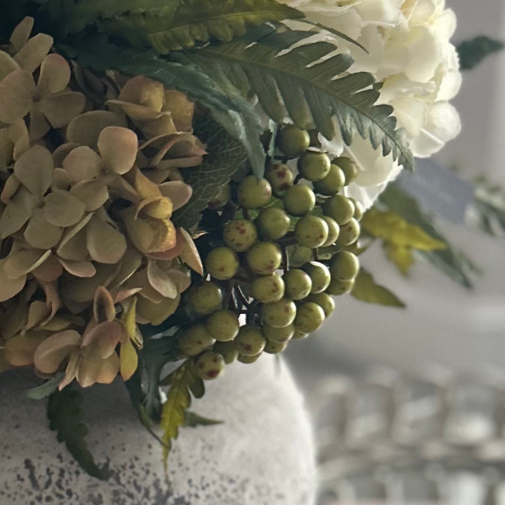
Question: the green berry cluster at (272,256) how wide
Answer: 6.8 cm

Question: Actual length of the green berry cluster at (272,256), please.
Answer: 10.9 cm

